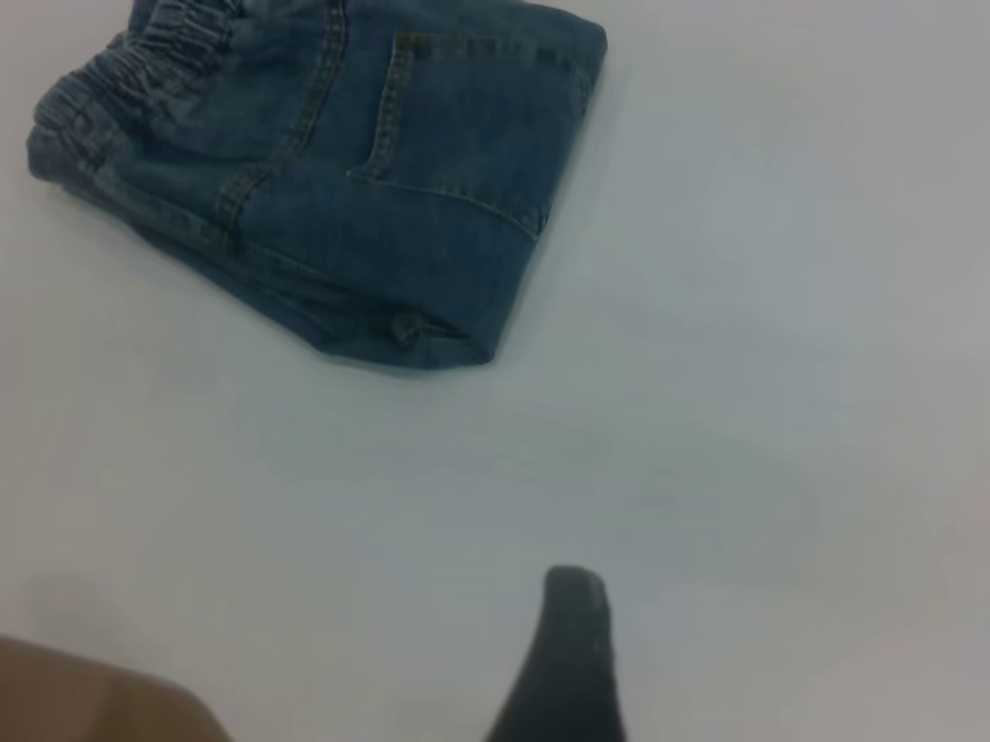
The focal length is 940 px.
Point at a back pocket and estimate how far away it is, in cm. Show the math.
Position in the image: (480, 115)
Endpoints: (384, 89), (568, 152)
Size in pixels = √((568 - 384)² + (152 - 89)²) = 194 px
Actual size ≈ 10.4 cm
Depth = focal length · actual size / size in pixels = 940 · 10.4 / 194 = 50.4 cm
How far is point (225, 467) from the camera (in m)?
0.441
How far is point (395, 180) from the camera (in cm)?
48.2
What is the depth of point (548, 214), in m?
0.496
